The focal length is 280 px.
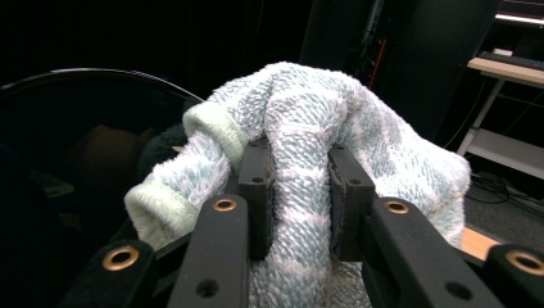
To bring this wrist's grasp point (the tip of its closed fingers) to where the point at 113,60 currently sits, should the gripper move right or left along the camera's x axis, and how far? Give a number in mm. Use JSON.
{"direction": "left", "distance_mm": 592}

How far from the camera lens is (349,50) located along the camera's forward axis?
66.00 inches

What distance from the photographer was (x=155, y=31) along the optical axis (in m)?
1.092

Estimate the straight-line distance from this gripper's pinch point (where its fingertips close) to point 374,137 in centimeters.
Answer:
3.5

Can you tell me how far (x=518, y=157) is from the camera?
4.674 ft

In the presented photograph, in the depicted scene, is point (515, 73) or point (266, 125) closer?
point (266, 125)

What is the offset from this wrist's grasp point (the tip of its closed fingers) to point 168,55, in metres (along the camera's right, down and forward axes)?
(-0.441, -0.419, 1.057)

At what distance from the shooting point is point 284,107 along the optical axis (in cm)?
9.3

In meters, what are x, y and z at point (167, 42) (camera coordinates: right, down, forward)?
(-0.428, -0.456, 1.142)

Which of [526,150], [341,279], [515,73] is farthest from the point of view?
[526,150]

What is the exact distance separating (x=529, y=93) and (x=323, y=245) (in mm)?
1811

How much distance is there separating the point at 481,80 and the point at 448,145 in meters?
0.405

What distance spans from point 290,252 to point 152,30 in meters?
1.219

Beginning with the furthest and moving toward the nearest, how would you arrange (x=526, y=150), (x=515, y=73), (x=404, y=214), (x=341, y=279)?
(x=526, y=150), (x=515, y=73), (x=341, y=279), (x=404, y=214)

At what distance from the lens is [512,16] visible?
1.259 metres

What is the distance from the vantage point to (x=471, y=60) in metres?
1.167

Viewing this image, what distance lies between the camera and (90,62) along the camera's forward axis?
0.971m

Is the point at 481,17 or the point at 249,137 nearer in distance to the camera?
the point at 249,137

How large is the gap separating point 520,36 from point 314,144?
1.734 metres

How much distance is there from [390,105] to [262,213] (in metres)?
1.810

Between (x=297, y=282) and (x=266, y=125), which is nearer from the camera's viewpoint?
(x=297, y=282)

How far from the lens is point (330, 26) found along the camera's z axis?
1324mm

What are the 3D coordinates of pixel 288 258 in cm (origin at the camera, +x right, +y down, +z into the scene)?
(0.4, 2.8, 7.6)

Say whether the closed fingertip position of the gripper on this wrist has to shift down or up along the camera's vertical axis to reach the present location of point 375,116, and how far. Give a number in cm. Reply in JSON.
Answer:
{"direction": "up", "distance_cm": 2.1}

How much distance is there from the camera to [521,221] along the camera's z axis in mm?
1477

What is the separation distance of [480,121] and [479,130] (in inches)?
2.42

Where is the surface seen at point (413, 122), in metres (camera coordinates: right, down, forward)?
(0.786, -0.173, 1.534)
